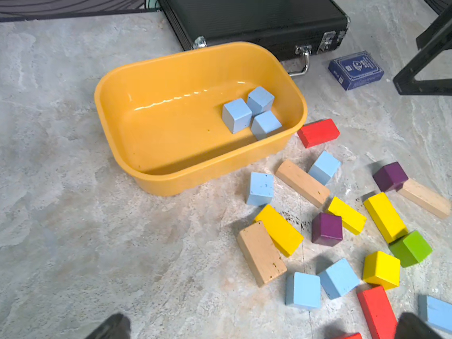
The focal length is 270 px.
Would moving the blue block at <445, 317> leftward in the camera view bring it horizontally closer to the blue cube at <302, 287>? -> Yes.
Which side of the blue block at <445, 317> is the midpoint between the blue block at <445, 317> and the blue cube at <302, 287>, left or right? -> Left.
